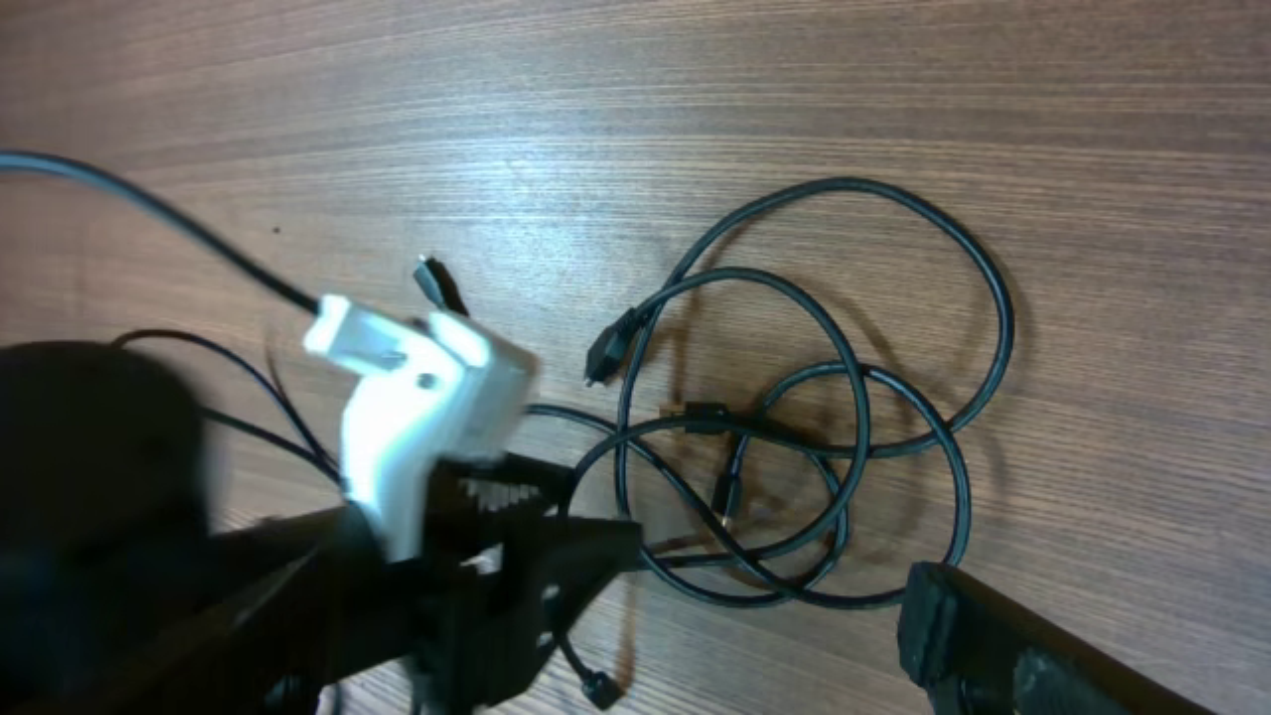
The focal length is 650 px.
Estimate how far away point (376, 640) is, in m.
0.206
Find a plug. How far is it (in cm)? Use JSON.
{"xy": [610, 346], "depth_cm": 32.3}
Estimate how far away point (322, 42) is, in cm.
41.7
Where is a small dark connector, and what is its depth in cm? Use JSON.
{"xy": [598, 686], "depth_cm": 34.8}
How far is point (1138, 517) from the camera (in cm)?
24.7
